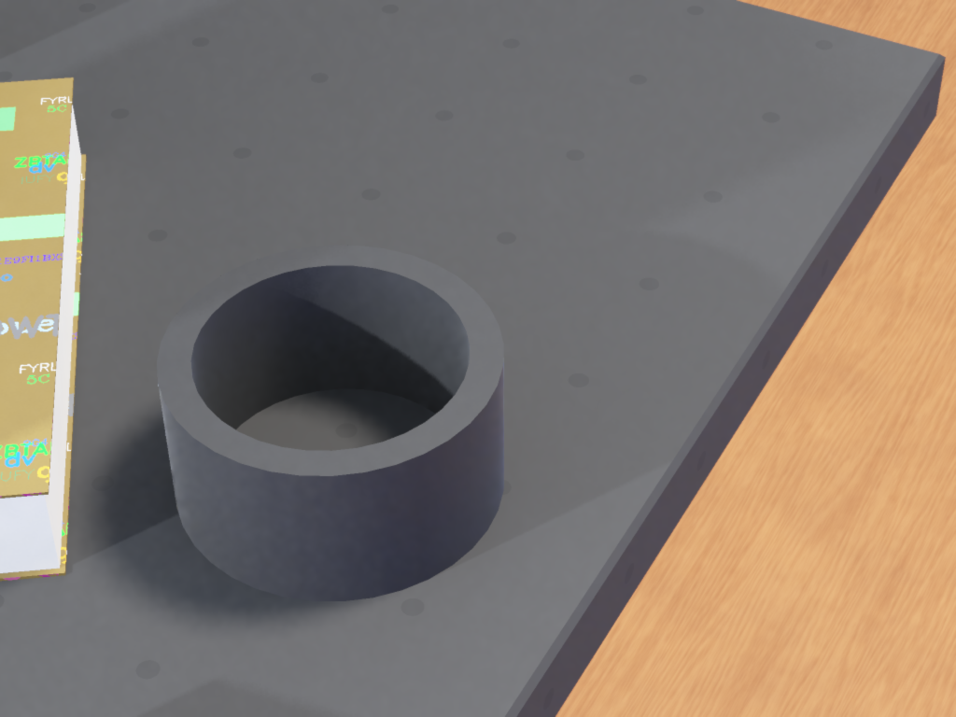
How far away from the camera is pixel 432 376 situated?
2.026 ft

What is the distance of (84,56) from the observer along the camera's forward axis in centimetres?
77.1

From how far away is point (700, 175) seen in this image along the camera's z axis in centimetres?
71.3

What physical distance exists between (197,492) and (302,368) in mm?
72

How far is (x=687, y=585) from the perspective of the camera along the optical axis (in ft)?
5.26

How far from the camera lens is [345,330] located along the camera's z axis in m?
0.62

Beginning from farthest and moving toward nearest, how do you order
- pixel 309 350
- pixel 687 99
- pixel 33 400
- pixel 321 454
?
pixel 687 99, pixel 309 350, pixel 33 400, pixel 321 454

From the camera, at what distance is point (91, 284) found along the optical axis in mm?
674

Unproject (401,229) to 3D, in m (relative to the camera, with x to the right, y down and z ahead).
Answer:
(-0.025, -0.042, 0.693)

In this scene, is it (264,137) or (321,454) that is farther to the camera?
(264,137)

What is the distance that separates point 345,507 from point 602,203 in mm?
194

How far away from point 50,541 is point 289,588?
6.7 cm

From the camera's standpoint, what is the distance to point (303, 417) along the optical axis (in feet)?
2.06

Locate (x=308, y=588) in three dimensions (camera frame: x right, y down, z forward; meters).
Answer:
(-0.046, 0.062, 0.569)

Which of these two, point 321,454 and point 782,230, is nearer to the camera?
point 321,454

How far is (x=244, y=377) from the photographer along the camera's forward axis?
2.018ft

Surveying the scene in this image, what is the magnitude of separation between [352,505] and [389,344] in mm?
84

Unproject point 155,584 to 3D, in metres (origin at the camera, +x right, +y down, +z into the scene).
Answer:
(-0.088, 0.062, 0.577)

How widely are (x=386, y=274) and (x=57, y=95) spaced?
15.9 centimetres

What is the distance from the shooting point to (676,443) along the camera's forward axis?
61.6 cm

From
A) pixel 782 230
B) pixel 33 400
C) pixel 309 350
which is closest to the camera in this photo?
pixel 33 400

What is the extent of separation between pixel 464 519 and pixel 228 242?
160 millimetres

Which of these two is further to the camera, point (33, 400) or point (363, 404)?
point (363, 404)
